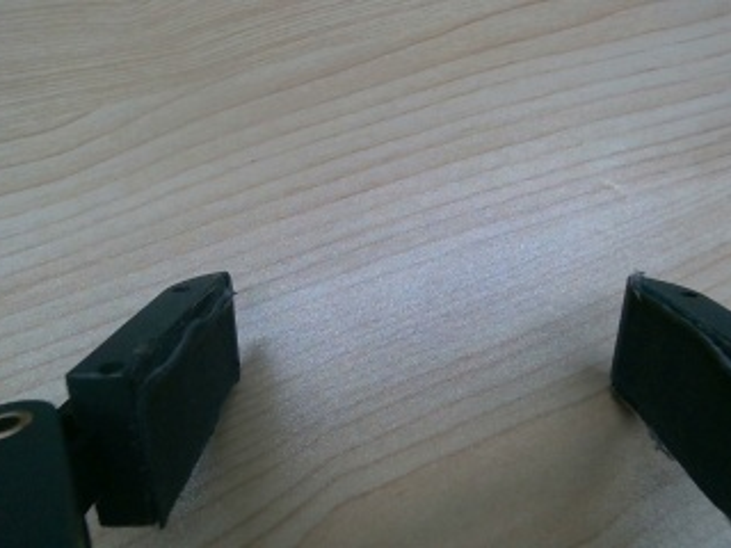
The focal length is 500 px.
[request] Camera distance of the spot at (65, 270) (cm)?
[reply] About 12.0 cm
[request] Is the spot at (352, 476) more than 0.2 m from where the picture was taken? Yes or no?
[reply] No
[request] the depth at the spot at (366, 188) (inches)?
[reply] About 5.2 in
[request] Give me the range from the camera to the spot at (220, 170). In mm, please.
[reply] About 134 mm
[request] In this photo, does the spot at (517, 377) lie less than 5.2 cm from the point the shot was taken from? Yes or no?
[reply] No
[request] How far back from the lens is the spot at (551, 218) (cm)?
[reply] About 12.7 cm
